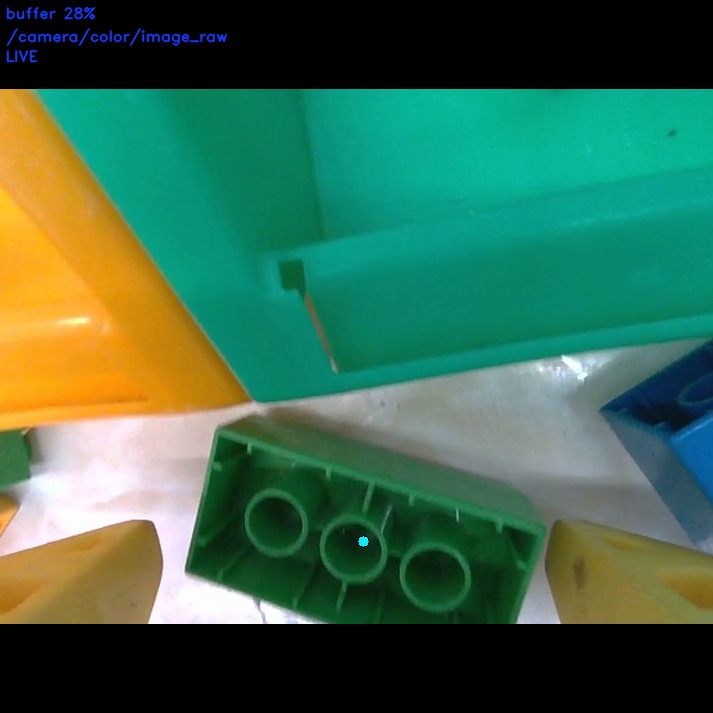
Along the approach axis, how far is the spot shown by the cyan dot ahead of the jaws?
10 millimeters.
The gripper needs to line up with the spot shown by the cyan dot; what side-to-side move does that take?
2 millimeters to the right.
